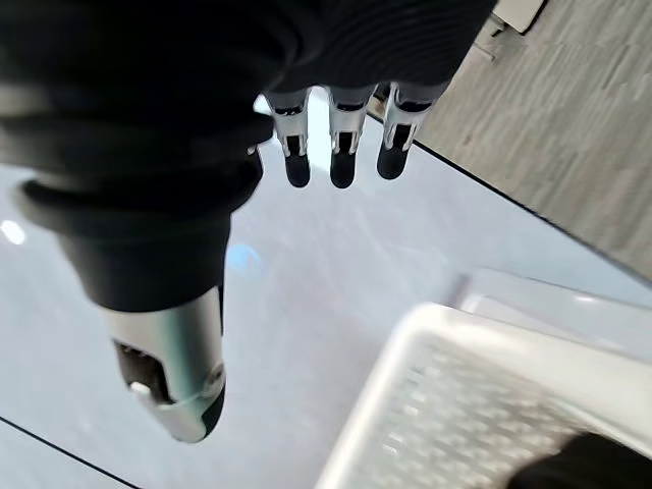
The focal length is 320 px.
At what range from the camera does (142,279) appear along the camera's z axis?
61mm

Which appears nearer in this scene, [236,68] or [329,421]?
[236,68]

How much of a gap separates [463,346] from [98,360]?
0.479 meters

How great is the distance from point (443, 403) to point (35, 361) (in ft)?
1.758

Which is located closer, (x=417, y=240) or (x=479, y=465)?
(x=479, y=465)

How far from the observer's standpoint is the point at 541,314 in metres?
0.375

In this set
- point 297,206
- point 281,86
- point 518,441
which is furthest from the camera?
point 297,206

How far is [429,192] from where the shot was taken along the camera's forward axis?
44.1 cm

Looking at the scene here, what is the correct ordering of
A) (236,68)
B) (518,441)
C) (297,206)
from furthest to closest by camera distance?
(297,206)
(518,441)
(236,68)

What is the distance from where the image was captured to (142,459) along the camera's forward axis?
0.474 m

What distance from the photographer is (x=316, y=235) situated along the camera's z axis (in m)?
0.445

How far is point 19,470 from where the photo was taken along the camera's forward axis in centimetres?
47.3

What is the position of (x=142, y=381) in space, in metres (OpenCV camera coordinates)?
(-0.036, 0.026, 0.070)

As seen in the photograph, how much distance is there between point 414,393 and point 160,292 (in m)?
0.206

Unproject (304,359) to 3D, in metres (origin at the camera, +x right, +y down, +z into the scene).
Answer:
(-0.007, 0.142, 0.459)

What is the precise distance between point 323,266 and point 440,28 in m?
0.385

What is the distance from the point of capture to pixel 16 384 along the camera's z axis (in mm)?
457

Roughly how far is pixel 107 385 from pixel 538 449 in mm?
511

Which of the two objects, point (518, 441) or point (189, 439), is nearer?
point (189, 439)

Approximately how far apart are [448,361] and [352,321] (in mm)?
240

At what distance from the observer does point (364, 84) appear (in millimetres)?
82

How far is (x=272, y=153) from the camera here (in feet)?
1.443

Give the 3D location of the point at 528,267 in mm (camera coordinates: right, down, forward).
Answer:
(299, 10, 438)
